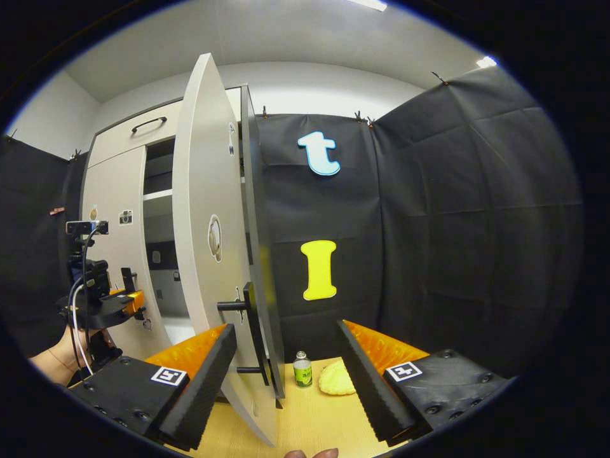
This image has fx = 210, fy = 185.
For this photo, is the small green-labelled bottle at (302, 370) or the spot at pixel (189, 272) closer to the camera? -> The spot at pixel (189, 272)
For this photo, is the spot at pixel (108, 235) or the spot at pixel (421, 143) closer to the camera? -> The spot at pixel (108, 235)
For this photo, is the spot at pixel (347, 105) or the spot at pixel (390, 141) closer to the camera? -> The spot at pixel (390, 141)
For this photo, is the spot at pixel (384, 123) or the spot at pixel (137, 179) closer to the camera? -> The spot at pixel (137, 179)
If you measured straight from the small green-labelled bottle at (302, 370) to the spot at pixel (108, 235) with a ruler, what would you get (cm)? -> 62.8cm
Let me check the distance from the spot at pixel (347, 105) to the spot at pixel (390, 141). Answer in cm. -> 46.1cm
